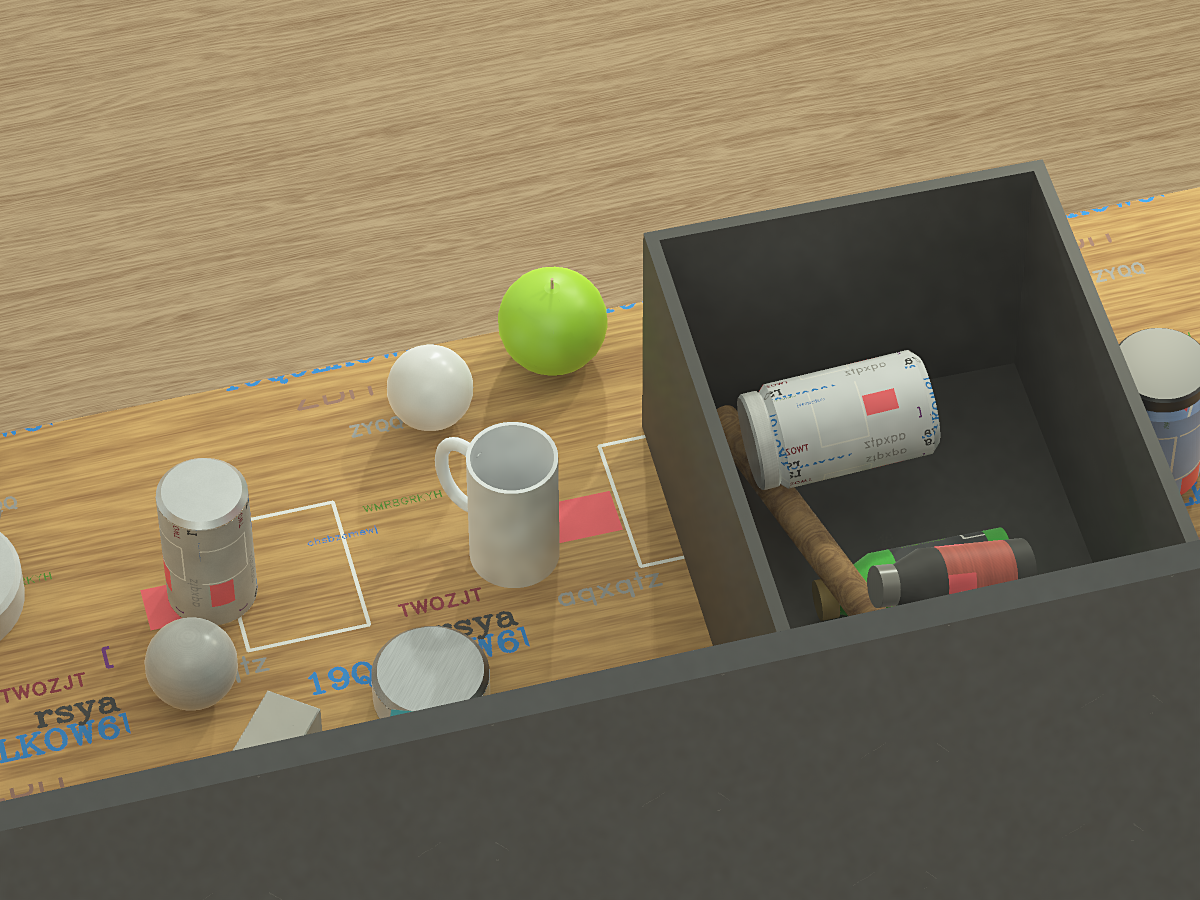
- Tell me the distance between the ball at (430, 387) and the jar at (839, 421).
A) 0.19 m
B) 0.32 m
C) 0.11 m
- B) 0.32 m
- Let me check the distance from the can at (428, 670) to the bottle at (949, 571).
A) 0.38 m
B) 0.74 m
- A) 0.38 m
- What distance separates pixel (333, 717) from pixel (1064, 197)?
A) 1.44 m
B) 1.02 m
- A) 1.44 m
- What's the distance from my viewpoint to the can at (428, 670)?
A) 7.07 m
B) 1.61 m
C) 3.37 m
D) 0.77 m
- C) 3.37 m
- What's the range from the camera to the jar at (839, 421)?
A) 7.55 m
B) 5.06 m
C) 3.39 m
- C) 3.39 m
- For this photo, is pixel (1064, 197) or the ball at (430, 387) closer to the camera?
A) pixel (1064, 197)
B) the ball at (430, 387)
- B) the ball at (430, 387)
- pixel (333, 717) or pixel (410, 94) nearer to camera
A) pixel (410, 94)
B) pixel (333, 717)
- B) pixel (333, 717)
